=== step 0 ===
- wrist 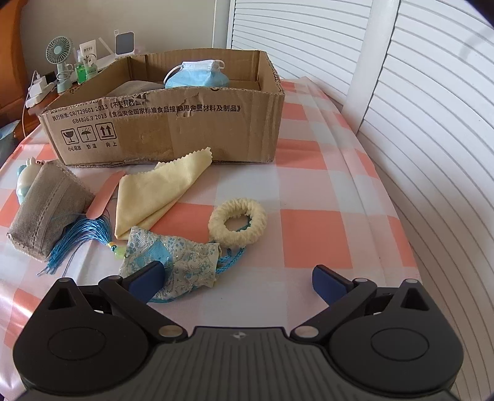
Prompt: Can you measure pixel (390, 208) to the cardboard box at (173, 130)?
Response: 22.7 cm

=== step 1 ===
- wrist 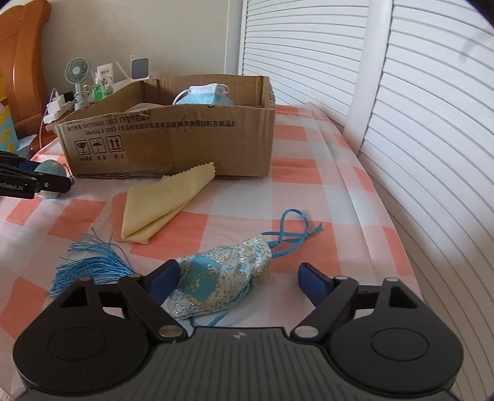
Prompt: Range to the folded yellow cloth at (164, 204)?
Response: 19.8 cm

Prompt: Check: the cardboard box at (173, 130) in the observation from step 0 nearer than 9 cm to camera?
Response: nope

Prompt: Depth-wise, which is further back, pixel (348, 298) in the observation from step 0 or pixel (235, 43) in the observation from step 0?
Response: pixel (235, 43) in the observation from step 0

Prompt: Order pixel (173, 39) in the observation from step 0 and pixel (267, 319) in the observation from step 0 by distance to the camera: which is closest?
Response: pixel (267, 319) in the observation from step 0

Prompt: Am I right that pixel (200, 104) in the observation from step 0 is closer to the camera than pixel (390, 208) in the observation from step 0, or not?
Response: yep

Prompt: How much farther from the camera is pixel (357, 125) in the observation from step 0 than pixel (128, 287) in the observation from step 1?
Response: 26.0 cm

